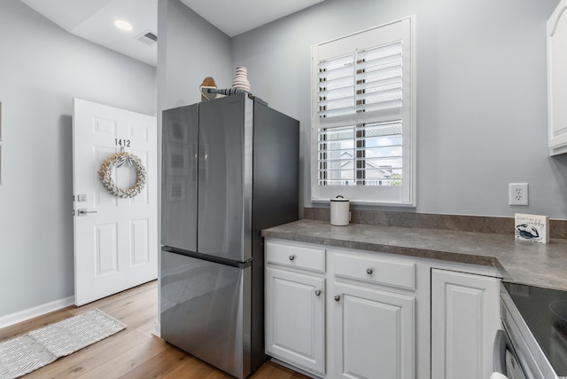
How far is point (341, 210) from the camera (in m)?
1.831
